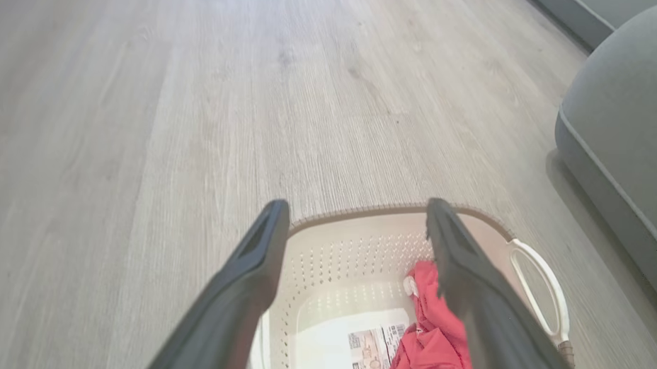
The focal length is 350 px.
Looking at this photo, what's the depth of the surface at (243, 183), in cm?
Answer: 63.4 centimeters
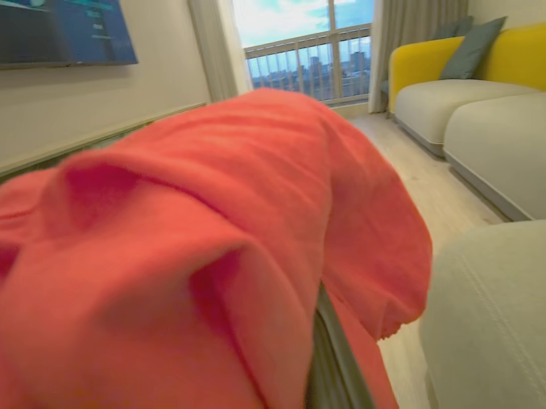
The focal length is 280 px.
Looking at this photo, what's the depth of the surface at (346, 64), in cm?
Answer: 371.2 centimeters
